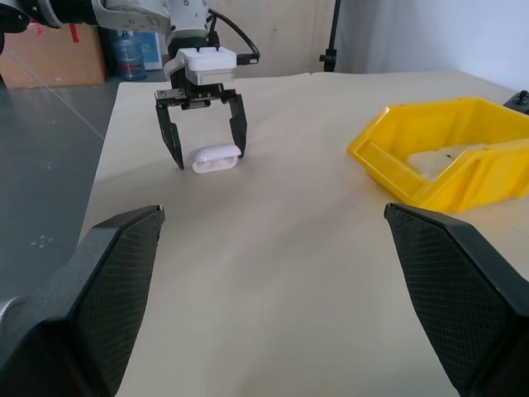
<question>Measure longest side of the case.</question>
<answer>About 5.9 cm, I think.</answer>
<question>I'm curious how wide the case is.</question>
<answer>Close to 3.0 cm.</answer>
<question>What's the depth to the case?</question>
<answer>Its depth is about 38.9 cm.</answer>
